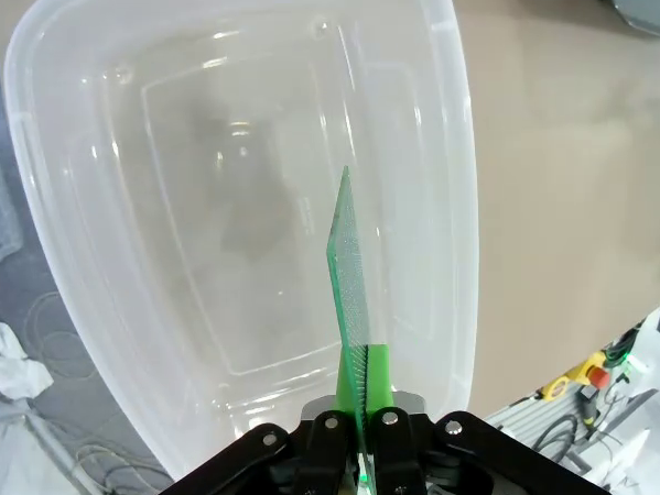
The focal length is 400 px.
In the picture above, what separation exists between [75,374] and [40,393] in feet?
0.72

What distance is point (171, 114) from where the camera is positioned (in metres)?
0.23

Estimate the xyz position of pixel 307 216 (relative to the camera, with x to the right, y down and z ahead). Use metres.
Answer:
(-0.016, -0.023, 0.288)

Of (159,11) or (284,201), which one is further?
(284,201)

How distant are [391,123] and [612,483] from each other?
1.44 metres

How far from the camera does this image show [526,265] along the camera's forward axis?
0.38 meters

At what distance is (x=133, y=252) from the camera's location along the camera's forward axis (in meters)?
0.25

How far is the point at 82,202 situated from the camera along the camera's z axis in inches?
9.12

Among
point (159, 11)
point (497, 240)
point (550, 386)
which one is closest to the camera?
point (159, 11)

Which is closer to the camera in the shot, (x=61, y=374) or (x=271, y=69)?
(x=271, y=69)

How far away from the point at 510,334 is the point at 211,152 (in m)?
0.36

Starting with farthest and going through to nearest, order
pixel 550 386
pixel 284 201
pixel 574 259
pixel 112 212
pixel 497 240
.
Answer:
pixel 550 386 → pixel 574 259 → pixel 497 240 → pixel 284 201 → pixel 112 212

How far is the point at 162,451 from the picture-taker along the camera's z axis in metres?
0.31

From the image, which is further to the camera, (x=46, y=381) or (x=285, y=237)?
(x=46, y=381)

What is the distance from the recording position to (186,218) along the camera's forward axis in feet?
0.85

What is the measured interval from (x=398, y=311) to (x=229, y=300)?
135mm

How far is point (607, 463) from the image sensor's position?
2.853 ft

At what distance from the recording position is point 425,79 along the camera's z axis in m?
0.20

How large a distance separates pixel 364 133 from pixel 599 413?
1.04 metres

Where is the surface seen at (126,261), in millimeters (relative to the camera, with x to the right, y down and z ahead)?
(-142, 9, 254)

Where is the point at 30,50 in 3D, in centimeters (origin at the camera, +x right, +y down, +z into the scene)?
(-19.8, -13.3, 18.7)

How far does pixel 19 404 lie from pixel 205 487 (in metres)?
1.67

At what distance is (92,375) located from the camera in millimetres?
1091
